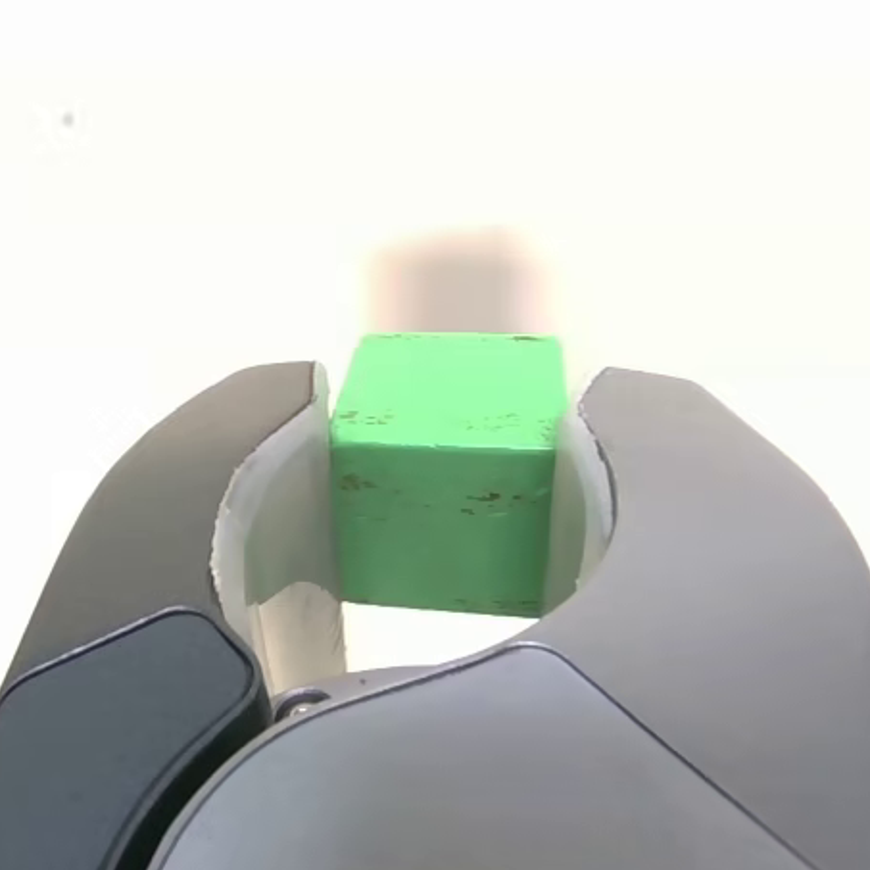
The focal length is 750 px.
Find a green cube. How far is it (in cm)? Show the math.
Location: (446, 519)
Edge pixels: (434, 610), (456, 332)
Span in the image = √((456 − 434)² + (610 − 332)²) = 279 px
Real span ≈ 4.6 cm
Distance from the camera = focal length × real span / span in the image = 750 × 4.6 / 279 = 12.4 cm
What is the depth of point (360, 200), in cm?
22.2
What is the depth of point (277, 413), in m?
0.099
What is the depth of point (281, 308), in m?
0.243
